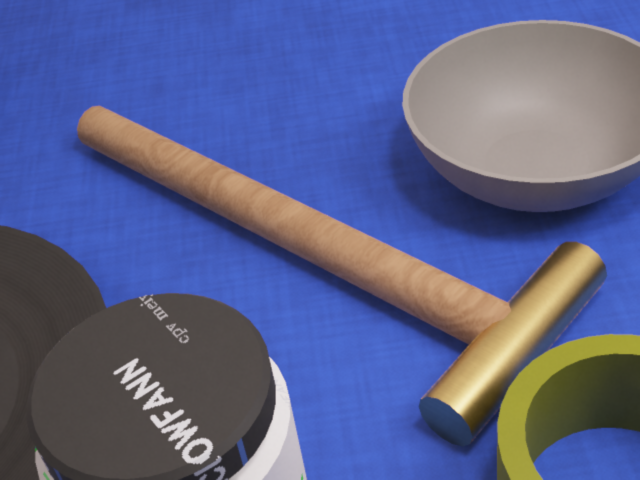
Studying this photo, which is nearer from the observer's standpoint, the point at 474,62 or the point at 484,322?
the point at 484,322

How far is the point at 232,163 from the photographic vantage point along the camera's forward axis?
0.58 m

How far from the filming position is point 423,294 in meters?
0.46

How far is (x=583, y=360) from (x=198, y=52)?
374 millimetres

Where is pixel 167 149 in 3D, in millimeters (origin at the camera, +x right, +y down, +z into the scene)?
(-83, -49, 552)

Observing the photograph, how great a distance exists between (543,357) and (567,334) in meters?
0.07

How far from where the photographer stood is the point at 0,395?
466 mm

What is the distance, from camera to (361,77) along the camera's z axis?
62.6 centimetres

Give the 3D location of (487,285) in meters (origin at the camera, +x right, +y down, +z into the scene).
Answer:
(0.081, 0.022, 0.487)

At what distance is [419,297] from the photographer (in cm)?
45.8

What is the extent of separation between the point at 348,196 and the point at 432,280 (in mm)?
103

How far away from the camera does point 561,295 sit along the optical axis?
0.45 meters

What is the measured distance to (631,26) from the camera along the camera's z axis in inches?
24.93

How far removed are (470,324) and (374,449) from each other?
0.07 m

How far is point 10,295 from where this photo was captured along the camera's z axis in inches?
19.89

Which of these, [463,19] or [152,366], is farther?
[463,19]

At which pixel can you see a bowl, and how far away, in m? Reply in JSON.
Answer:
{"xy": [530, 113], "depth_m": 0.570}

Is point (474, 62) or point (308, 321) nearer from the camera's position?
point (308, 321)
